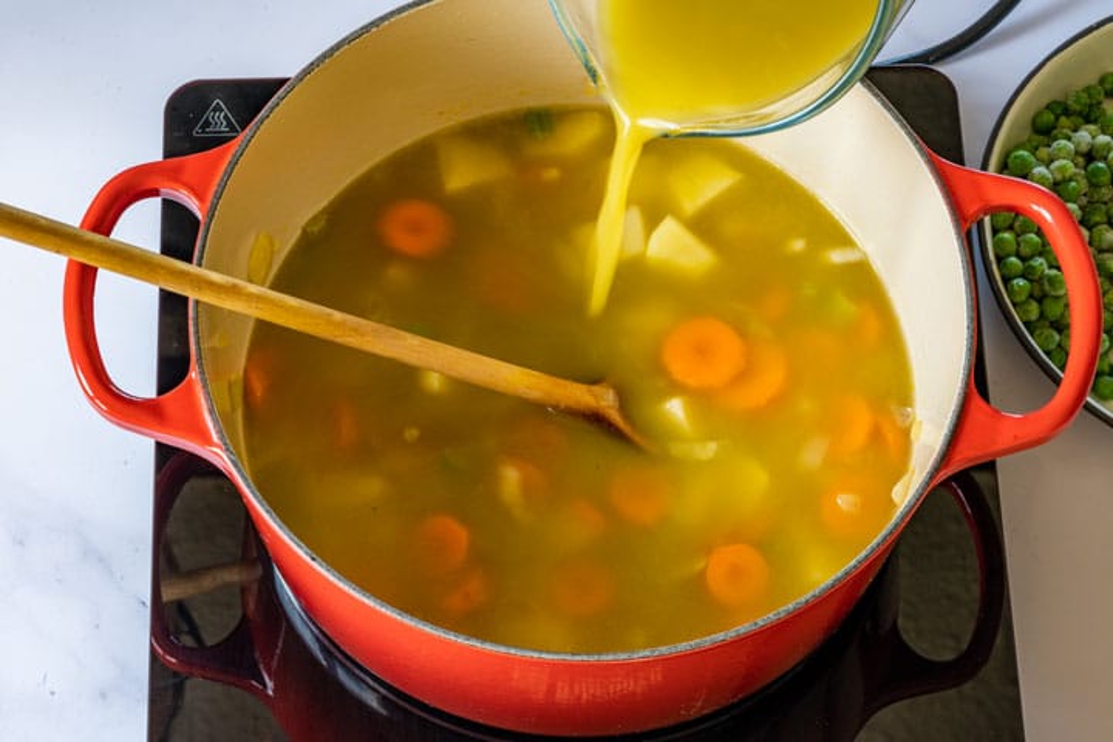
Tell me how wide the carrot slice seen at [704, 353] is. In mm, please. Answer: 31 mm
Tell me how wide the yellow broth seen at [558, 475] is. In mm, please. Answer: 238 mm
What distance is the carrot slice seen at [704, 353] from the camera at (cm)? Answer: 76.7 cm
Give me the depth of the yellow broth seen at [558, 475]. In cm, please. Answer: 74.0 cm
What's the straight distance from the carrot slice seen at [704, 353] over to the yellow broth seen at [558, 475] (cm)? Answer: 7.4 cm
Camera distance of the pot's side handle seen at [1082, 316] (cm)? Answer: 66.6 cm
